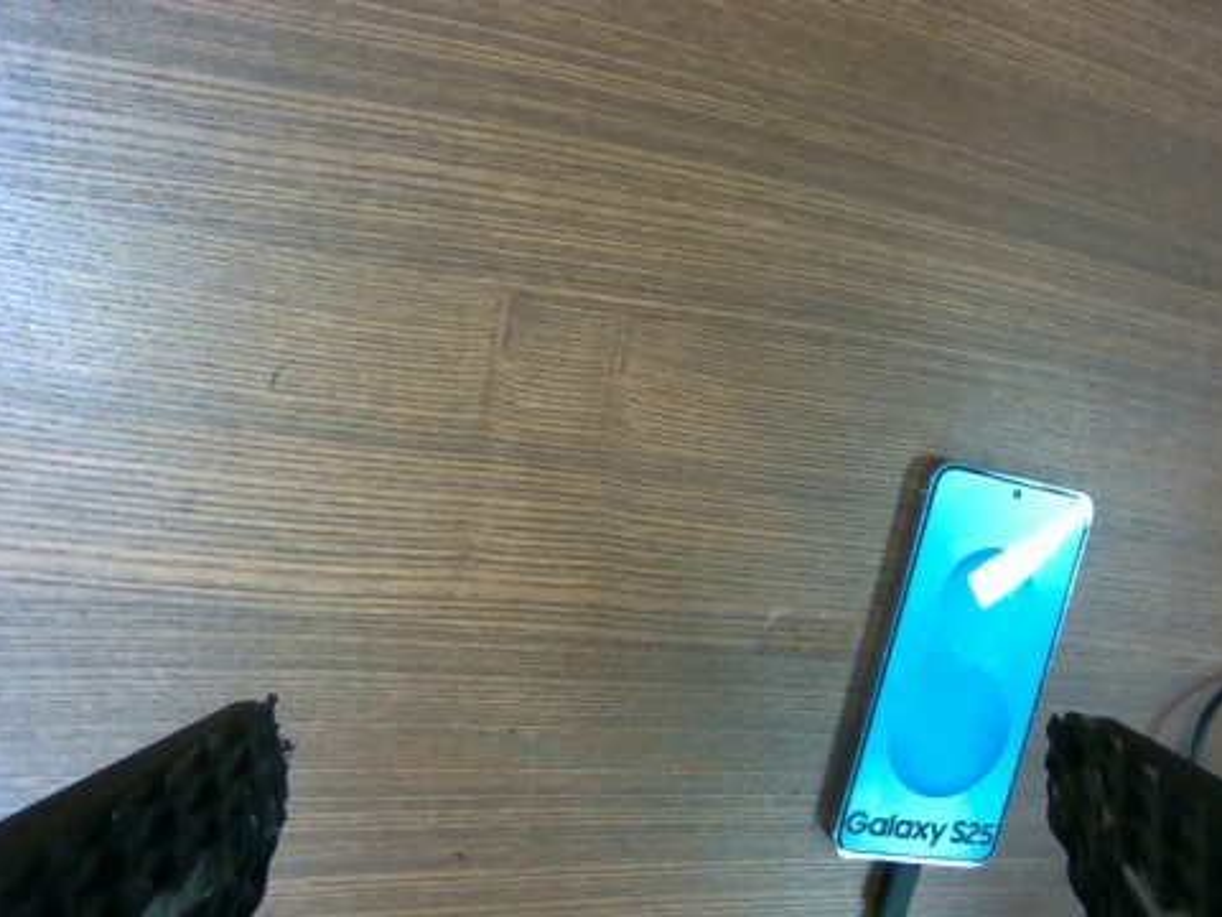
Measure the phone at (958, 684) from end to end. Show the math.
Physical size ≈ 14.6 cm
Endpoints: (910, 860), (1016, 477)
Size in pixels = √((1016 - 910)² + (860 - 477)²) = 397 px
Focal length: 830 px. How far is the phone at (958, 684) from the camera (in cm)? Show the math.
Distance = focal length · physical size / size in pixels = 830 · 14.6 / 397 = 30.5 cm
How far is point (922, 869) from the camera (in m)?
0.316
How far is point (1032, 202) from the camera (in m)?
0.292
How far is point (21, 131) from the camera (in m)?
0.207
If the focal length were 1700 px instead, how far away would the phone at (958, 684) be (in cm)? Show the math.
Distance = focal length · physical size / size in pixels = 1700 · 14.6 / 397 = 62.5 cm
